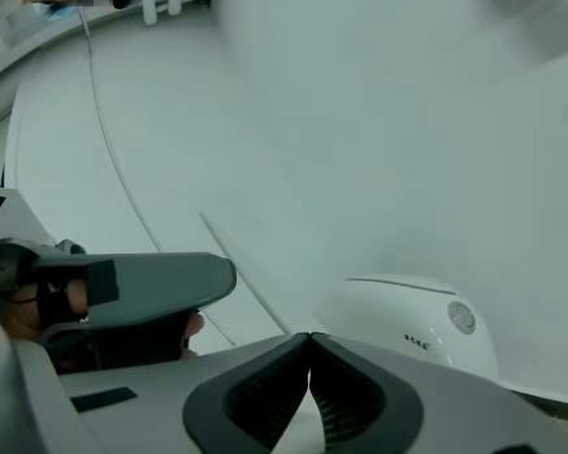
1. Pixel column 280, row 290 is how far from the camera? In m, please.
~0.957 metres
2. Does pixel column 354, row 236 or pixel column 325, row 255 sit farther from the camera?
pixel column 325, row 255
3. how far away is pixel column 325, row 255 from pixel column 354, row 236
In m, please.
~0.301 metres
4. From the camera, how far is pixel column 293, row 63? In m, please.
~0.629 metres
